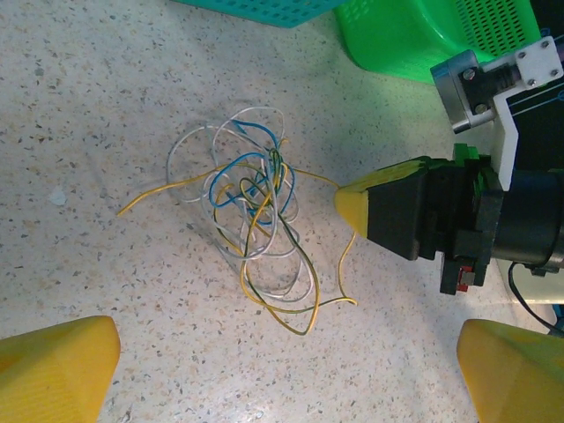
> quick one: does the green basket located at 394,37 move right or left to get to the teal basket located at 286,13? Answer in JSON.
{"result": "left"}
> Which vertical direction in the image should the gripper move in to line up with the green basket located at 394,37? Answer in JSON.
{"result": "up"}
